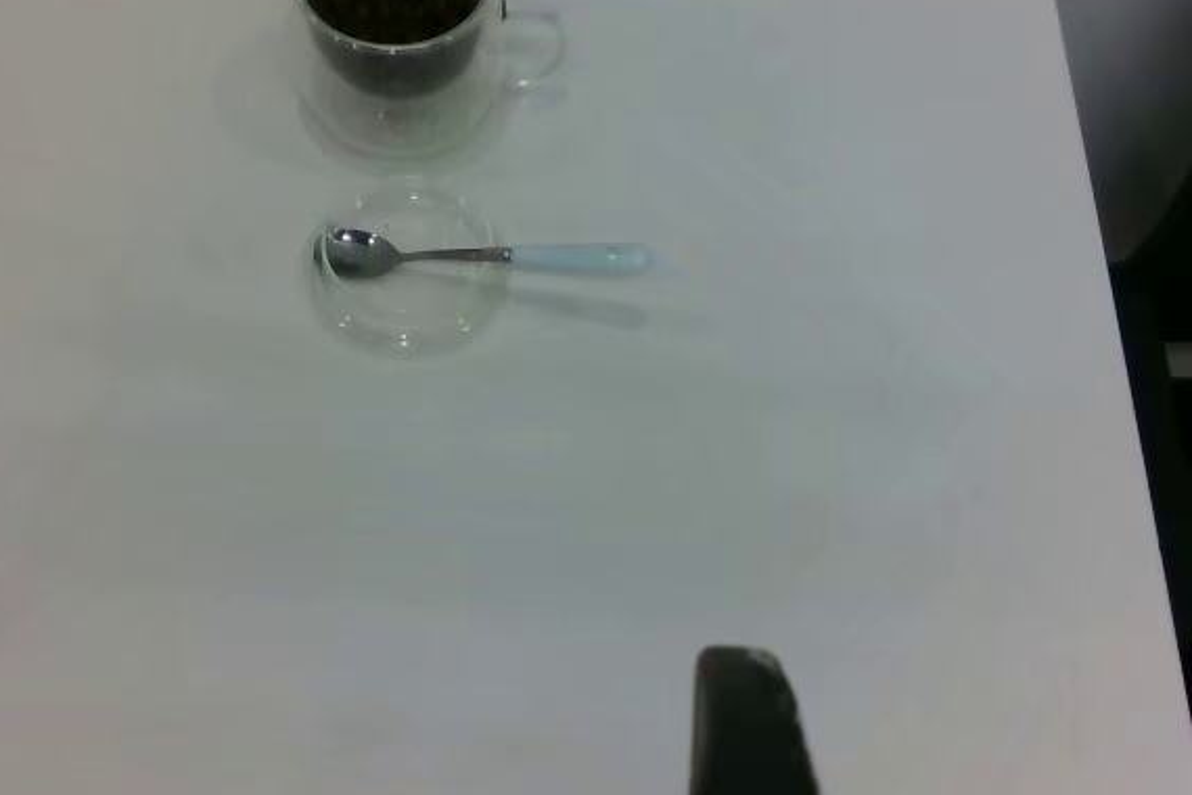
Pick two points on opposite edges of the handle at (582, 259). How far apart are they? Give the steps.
True size ~ 6.2 cm
Edge pixels: (511, 259), (651, 259)
Size in pixels = 651 - 511 = 140 px
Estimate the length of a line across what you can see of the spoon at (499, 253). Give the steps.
True size ~ 14.8 cm
Edge pixels: (314, 253), (651, 253)
Size in pixels = 651 - 314 = 337 px
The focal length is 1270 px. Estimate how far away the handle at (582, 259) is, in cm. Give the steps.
Depth = focal length * true size / size in pixels = 1270 * 6.2 / 140 = 56.2 cm
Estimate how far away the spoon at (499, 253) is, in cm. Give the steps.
Depth = focal length * true size / size in pixels = 1270 * 14.8 / 337 = 55.8 cm
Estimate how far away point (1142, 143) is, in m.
1.000
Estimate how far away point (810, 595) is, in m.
0.492
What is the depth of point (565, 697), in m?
0.468
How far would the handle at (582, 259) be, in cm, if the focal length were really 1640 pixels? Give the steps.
Depth = focal length * true size / size in pixels = 1640 * 6.2 / 140 = 72.6 cm
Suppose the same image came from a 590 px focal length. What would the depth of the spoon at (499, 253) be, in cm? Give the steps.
Depth = focal length * true size / size in pixels = 590 * 14.8 / 337 = 25.9 cm
